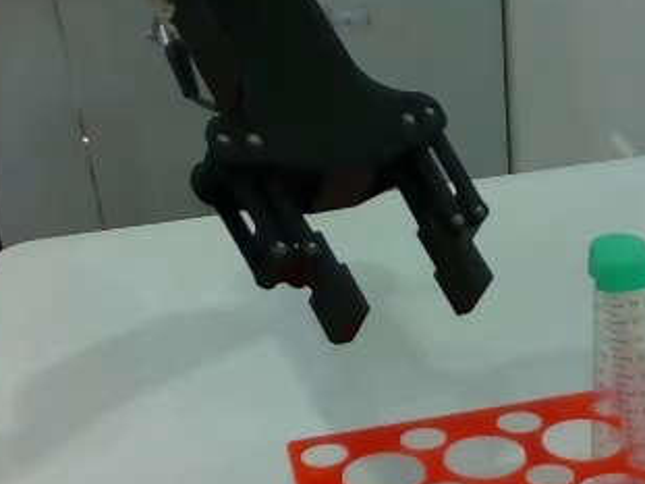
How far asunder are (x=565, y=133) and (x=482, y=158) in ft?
1.028

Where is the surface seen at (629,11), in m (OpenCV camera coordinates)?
(0.334, -0.250, 1.360)

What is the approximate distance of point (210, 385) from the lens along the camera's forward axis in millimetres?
608

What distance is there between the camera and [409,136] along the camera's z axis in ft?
1.486

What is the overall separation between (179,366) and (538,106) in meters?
1.161

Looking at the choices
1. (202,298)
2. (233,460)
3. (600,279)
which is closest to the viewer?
(600,279)

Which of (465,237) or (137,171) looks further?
(137,171)

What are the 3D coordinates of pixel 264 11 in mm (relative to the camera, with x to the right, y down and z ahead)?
(-21, -84, 466)

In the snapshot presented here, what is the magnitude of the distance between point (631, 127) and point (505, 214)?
67.9 centimetres

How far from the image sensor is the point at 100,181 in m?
1.951

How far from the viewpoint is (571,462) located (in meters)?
0.429

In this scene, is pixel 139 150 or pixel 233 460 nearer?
pixel 233 460

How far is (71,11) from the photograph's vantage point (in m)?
1.832

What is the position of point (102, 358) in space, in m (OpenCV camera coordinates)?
(-0.111, 0.059, 0.643)

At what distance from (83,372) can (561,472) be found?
10.69 inches

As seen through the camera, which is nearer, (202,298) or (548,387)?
(548,387)

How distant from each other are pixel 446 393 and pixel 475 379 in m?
0.019

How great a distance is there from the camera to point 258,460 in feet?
1.791

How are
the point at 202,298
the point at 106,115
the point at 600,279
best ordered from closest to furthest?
the point at 600,279
the point at 202,298
the point at 106,115

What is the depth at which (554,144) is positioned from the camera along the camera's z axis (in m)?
1.648

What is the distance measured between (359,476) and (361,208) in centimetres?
31.1

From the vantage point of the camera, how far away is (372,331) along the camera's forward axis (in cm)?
64.5

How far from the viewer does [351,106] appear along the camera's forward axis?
0.453m
